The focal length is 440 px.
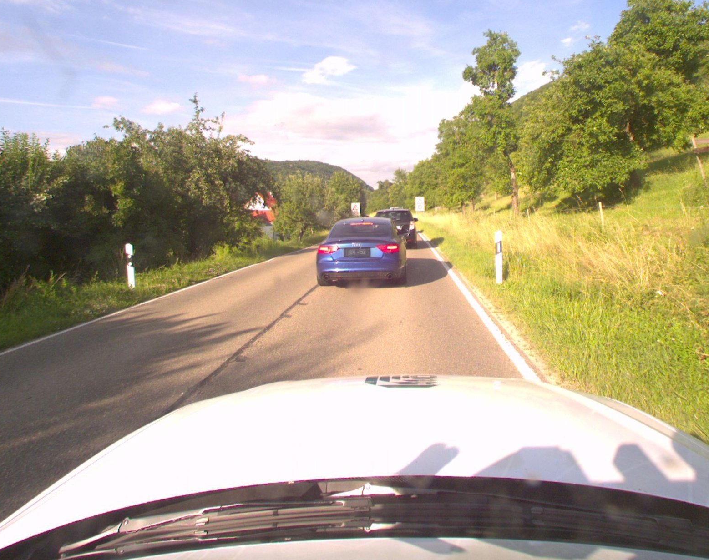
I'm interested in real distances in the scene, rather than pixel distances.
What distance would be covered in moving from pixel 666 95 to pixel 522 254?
38.9ft

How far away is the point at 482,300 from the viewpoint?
24.2ft

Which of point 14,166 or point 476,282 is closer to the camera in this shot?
point 476,282

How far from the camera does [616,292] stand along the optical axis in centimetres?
589

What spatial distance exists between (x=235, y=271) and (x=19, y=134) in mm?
6715

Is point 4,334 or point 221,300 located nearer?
point 4,334

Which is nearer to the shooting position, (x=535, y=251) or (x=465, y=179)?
(x=535, y=251)

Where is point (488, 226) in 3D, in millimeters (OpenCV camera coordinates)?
(5364, -2065, 16969)

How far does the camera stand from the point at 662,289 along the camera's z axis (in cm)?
536

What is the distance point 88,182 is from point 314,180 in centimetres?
2929

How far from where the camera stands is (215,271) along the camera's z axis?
41.0ft

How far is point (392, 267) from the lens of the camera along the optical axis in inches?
324

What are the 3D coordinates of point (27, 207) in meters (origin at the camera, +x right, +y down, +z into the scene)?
(-7.71, -1.77, 11.12)

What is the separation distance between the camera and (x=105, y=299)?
8543 millimetres

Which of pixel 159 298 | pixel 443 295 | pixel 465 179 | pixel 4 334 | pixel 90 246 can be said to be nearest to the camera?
pixel 4 334

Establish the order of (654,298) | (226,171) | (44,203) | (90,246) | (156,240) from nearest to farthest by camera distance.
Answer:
(654,298) < (44,203) < (156,240) < (90,246) < (226,171)

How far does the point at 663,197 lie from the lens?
575 inches

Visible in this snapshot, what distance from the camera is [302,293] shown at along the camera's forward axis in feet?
28.2

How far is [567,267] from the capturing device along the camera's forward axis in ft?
26.2

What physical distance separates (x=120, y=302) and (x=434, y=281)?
19.4 feet

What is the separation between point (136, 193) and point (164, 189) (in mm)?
2873

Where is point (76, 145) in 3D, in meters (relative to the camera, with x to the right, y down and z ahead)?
(-7.48, -3.64, 12.29)

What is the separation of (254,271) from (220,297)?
12.9 ft
